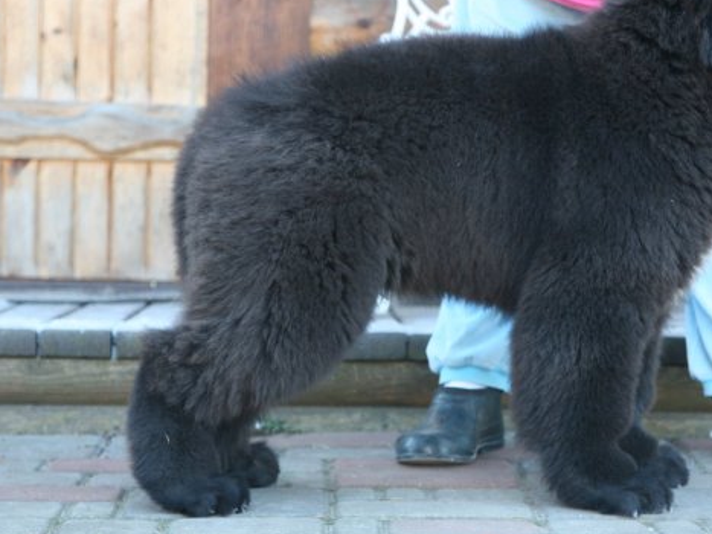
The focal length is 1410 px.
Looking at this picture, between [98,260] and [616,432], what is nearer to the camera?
[616,432]

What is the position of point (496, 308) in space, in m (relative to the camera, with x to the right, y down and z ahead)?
(0.32, 0.10, 3.20)

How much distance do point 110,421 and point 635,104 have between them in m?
1.79

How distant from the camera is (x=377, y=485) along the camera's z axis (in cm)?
331

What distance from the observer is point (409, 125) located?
298 centimetres

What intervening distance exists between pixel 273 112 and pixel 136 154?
1.92 metres

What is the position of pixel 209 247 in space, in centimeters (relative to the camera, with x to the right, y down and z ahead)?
(-30, -4, 295)

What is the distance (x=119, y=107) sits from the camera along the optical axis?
4.83 m

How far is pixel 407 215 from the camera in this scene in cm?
299

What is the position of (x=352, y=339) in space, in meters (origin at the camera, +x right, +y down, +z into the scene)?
(-0.01, 0.15, 3.00)

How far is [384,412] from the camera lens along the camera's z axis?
3.99 m

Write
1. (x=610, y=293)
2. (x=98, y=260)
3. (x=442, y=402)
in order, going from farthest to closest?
(x=98, y=260)
(x=442, y=402)
(x=610, y=293)

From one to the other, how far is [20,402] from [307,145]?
58.1 inches

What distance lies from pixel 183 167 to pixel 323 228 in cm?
40

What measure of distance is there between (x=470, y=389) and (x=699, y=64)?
1.07 meters

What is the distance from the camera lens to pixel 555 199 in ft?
9.85

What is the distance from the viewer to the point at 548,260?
3.00 meters

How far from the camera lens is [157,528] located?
290 centimetres

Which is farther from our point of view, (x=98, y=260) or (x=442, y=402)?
(x=98, y=260)

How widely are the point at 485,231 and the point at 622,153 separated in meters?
0.34

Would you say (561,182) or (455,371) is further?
(455,371)

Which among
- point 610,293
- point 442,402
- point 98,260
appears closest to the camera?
point 610,293

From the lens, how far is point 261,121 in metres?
2.99
